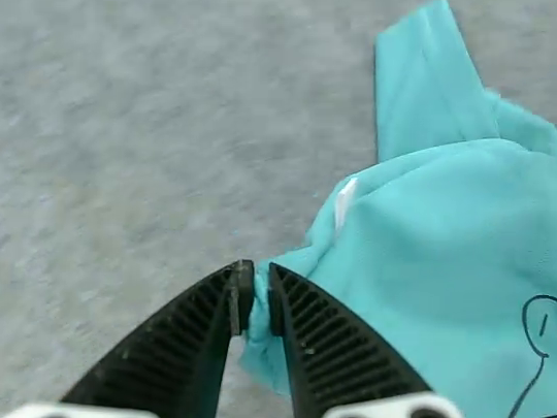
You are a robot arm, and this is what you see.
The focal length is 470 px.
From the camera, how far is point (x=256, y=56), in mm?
223 millimetres
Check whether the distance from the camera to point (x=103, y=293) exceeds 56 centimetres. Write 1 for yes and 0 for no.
0
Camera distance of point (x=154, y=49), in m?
0.222 metres
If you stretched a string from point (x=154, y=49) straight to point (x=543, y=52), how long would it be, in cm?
18.5 centimetres
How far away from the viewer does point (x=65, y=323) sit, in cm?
24.7 centimetres
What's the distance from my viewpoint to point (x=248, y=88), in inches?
8.9 inches
